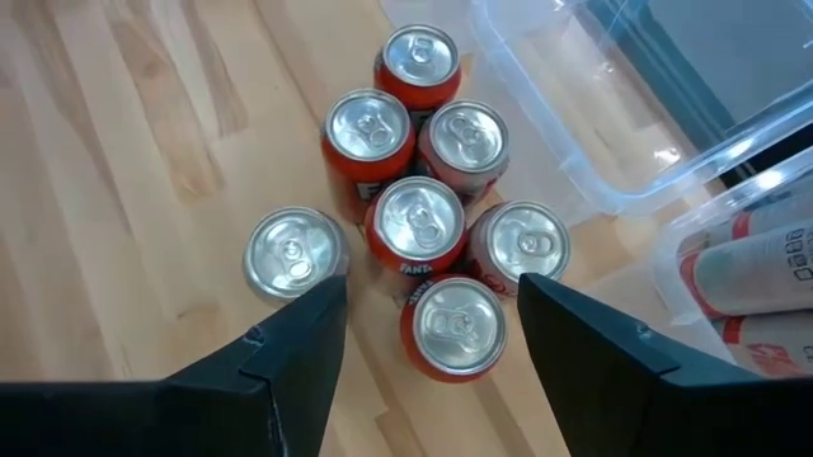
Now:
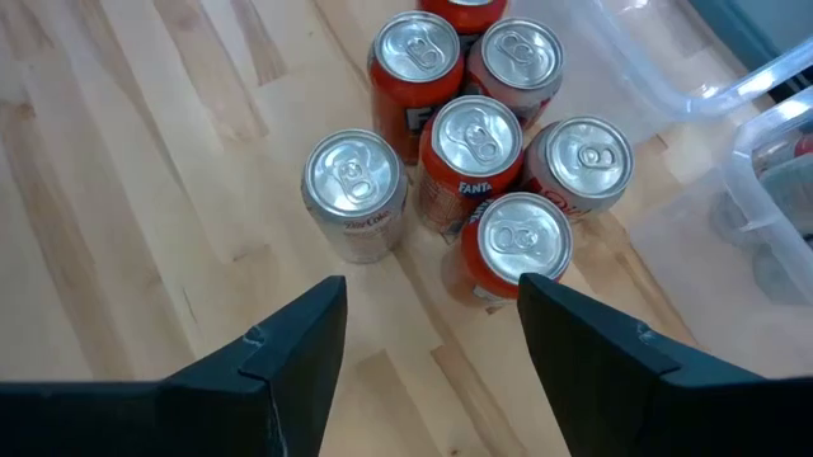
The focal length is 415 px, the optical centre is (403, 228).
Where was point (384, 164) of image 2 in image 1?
[325, 243]
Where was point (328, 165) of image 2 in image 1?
[269, 242]
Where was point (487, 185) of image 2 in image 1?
[427, 267]
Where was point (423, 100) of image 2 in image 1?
[372, 177]
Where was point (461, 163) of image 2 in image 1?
[403, 244]
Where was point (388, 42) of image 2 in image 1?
[339, 118]
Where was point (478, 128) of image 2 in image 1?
[421, 210]
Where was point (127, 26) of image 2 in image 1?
[91, 70]
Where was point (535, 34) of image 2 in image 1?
[483, 117]
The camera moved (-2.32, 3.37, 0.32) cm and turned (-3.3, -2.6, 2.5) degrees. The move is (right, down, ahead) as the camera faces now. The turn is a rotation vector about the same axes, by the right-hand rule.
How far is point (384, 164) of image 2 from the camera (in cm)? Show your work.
Match in image 1: (325, 243)
Lens distortion: small
Corrected for the turn = (325, 243) rotated by (3.3, 2.6, -2.5) degrees = (345, 222)
Disparity in y = 222 - 164 = 58 px
Pixels from centre = 222 - 228 = -6 px
Depth = (focal length · move down - pixels from centre · move ahead) / disparity = (415 · 3.37 - (-6) · 0.32) / 58 = (1398.55 - (-1.92)) / 58 = 1400.47 / 58 = 24.1 cm
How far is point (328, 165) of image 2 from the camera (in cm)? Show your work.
Match in image 1: (269, 242)
Lens distortion: small
Corrected for the turn = (269, 242) rotated by (3.3, 2.6, -2.5) degrees = (290, 223)
Disparity in y = 223 - 165 = 58 px
Pixels from centre = 223 - 228 = -5 px
Depth = (focal length · move down - pixels from centre · move ahead) / disparity = (415 · 3.37 - (-5) · 0.32) / 58 = (1398.55 - (-1.6)) / 58 = 1400.15 / 58 = 24.1 cm
